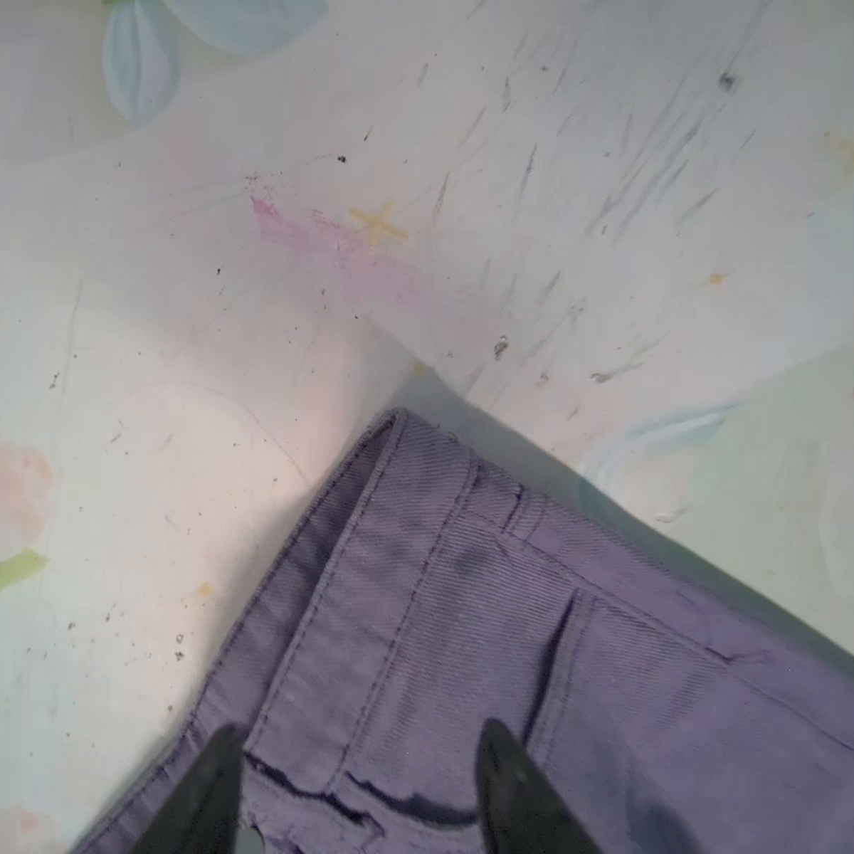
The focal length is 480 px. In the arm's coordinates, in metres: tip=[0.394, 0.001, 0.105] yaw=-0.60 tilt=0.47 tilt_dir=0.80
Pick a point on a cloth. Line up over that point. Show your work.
Cloth: at (447, 603)
Going straight down, the gripper lands at: (345, 586)
Offset right in the image ≈ 0.040 m
Offset up in the image ≈ -0.008 m
Image right, in the arm's axes = (cos(yaw), sin(yaw)) = (cos(-0.60), sin(-0.60)) = (0.825, -0.565)
Image up, in the arm's axes = (-sin(yaw), cos(yaw)) = (0.565, 0.825)
Move = offset right × image right + offset up × image up = 0.040 × (0.825, -0.565) + (-0.008) × (0.565, 0.825) = (0.028, -0.029) m
New position = tip + move = (0.394, 0.001) + (0.028, -0.029) = (0.422, -0.028) m
Length of the move = √(0.028² + (-0.029)²) = 0.040 m
Lined up before moving (within 0.02 m)? 0.040 ≥ 0.02, so no
